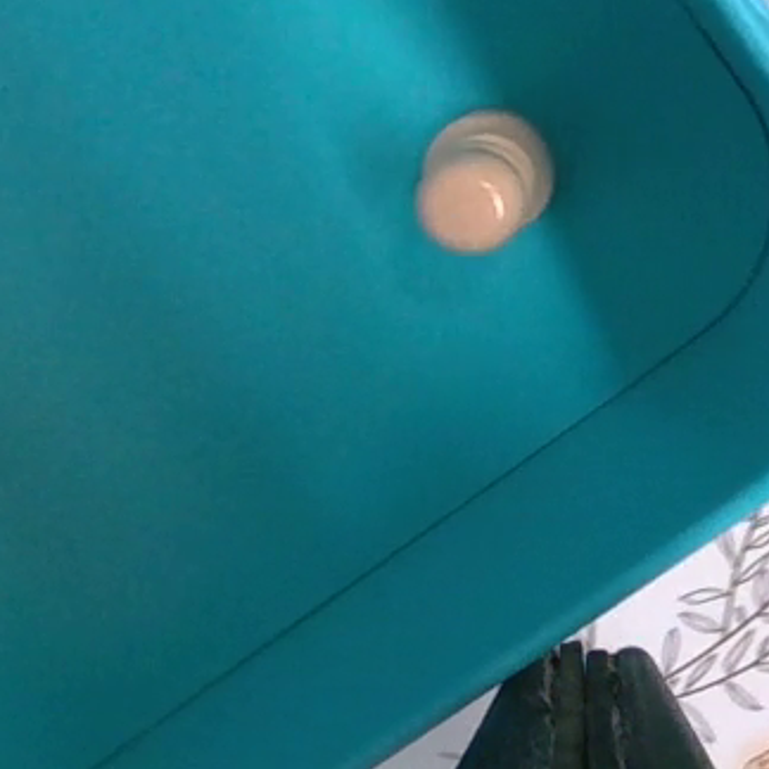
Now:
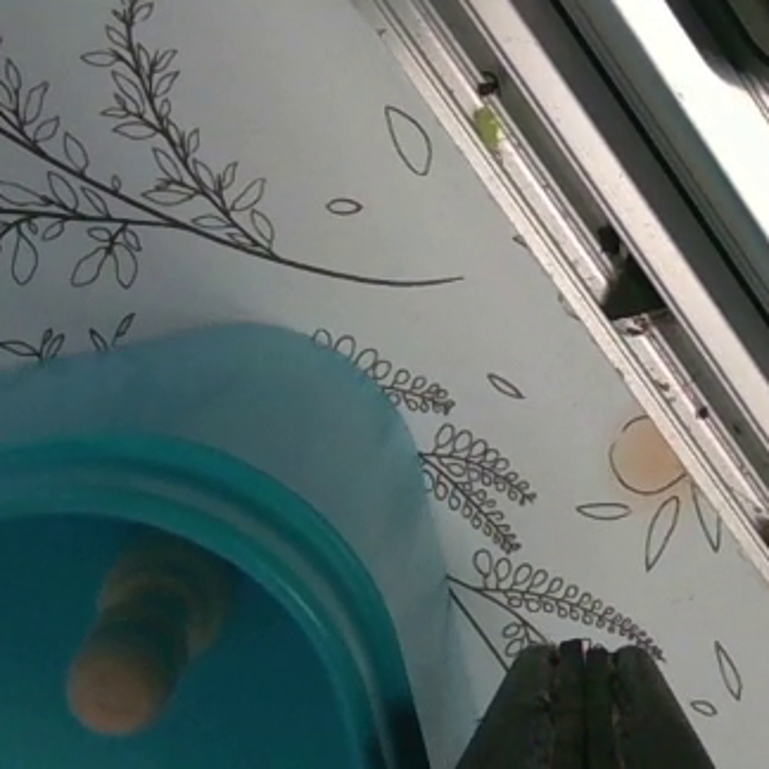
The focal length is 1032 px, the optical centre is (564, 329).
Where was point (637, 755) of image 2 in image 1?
on the gripper
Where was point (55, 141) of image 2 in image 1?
out of view
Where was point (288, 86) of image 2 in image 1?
out of view
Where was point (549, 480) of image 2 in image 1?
out of view
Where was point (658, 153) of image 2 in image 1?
out of view
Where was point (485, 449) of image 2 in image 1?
out of view
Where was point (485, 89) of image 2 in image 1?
out of view
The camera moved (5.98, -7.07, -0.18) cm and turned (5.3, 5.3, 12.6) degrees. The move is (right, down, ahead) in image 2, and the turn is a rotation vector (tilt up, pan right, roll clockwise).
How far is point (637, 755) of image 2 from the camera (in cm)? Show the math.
In image 1: it moves with the camera, so can't triangulate
Depth by eye: about 6.9 cm
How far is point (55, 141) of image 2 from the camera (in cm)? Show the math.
In image 1: out of view, so can't triangulate
Depth by eye: about 12.1 cm
